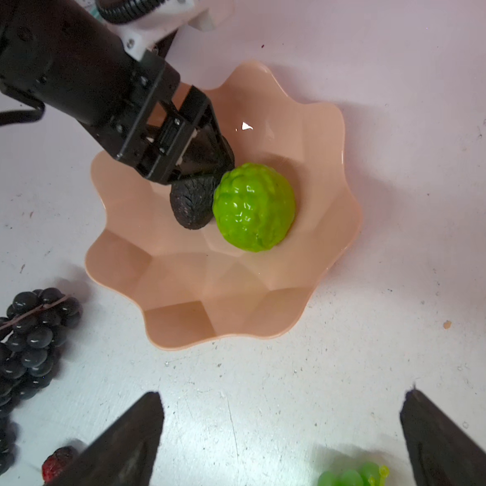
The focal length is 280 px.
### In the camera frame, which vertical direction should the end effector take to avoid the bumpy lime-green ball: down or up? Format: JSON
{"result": "down"}

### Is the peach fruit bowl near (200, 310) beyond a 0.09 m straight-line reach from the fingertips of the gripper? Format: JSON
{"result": true}

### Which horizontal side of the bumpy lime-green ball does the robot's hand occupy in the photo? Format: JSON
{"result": "right"}

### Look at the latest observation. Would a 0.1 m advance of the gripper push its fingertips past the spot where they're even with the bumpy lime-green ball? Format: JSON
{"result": false}

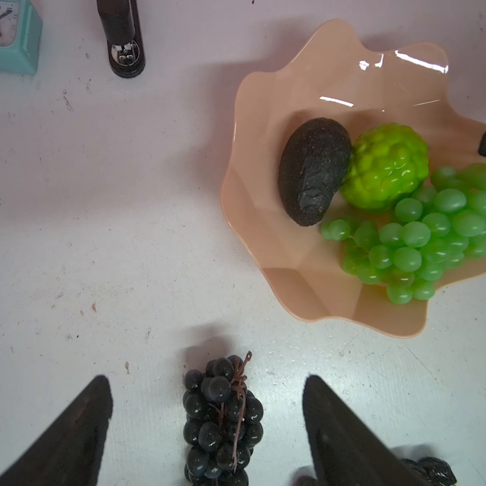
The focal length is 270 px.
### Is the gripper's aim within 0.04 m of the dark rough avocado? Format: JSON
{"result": false}

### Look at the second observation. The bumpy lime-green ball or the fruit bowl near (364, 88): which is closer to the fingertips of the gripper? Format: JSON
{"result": "bumpy lime-green ball"}

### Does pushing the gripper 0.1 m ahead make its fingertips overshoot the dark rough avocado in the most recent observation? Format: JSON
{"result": false}

